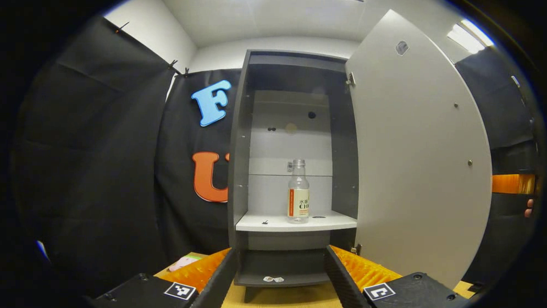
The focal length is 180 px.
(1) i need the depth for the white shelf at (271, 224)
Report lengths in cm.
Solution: About 46.8cm.
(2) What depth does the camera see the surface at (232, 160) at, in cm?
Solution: 45.2cm, roughly.
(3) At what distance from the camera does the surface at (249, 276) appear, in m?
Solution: The surface at (249, 276) sits about 0.420m away.
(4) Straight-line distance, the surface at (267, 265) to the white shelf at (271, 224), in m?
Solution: About 0.214m.
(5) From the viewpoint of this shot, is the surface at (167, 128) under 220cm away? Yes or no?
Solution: Yes.
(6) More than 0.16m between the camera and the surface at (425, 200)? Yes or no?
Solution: Yes.
